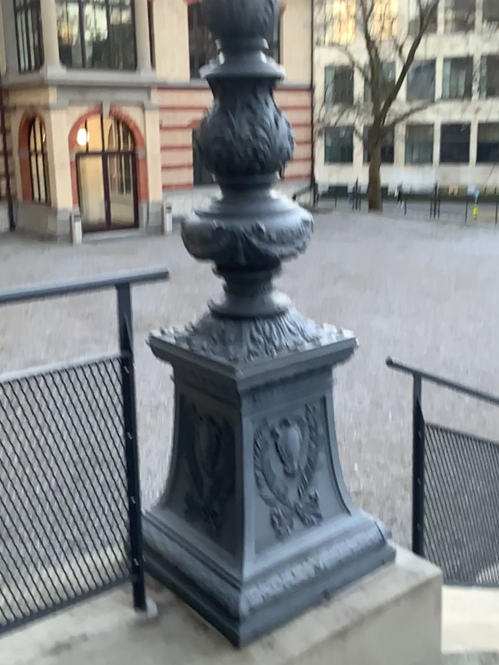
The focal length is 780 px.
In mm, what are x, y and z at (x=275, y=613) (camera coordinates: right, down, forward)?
(75, 798, 2289)

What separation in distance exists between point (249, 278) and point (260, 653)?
1.03 m

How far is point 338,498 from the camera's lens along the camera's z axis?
8.24 ft

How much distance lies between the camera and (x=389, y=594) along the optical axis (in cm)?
240

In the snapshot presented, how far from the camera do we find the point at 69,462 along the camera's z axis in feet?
6.98

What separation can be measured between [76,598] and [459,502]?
1.57 metres

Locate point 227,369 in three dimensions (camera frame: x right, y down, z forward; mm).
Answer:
(-59, 101, 2140)

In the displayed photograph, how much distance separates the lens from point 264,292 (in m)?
2.25

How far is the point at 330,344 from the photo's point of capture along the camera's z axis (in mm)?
2292

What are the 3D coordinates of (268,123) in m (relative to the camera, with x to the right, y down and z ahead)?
(0.05, -0.58, 2.11)

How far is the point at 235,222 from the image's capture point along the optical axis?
2.14m

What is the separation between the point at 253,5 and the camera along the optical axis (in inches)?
80.6

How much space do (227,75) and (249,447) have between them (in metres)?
1.05

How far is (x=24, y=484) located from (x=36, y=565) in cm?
25

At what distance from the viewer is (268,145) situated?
2100 mm

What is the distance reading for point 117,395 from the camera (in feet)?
7.11
